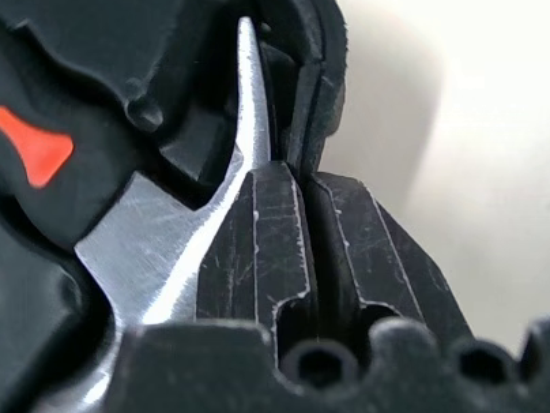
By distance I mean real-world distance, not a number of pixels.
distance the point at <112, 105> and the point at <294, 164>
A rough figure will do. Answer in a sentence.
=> Measured in 3D, the distance from the point at <112, 105> to the point at <294, 164> is 2 inches.
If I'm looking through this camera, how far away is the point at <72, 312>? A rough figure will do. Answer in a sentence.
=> From the viewpoint of this photo, the point at <72, 312> is 4 inches away.
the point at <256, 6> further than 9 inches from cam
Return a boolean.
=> False
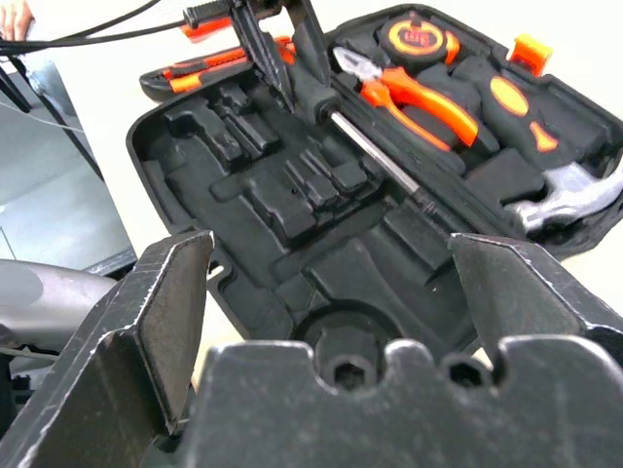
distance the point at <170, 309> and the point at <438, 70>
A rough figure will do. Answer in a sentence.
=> Measured in 3D, the distance from the point at <170, 309> to the point at <438, 70> is 12 inches.
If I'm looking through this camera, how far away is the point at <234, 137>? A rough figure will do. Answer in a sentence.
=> From the viewpoint of this photo, the point at <234, 137> is 10 inches away.
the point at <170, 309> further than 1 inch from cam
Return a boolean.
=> True
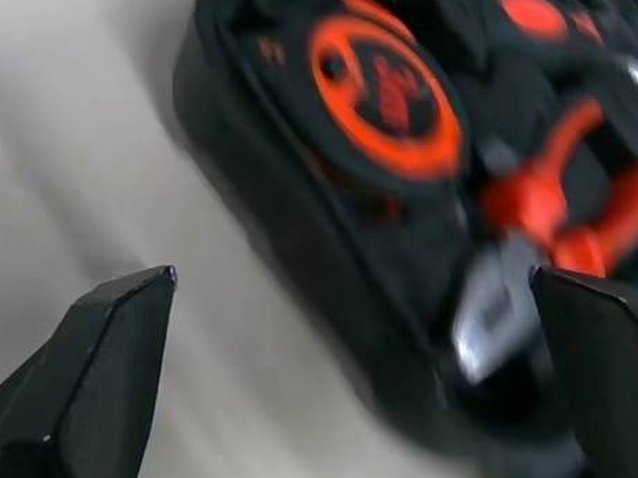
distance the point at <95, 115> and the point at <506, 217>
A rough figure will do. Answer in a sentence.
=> Measured in 3D, the distance from the point at <95, 115> to the point at <506, 217> is 4 inches.
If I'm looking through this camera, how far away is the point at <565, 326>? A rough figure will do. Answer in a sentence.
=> From the viewpoint of this photo, the point at <565, 326> is 4 inches away.
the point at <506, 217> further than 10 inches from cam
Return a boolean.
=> False
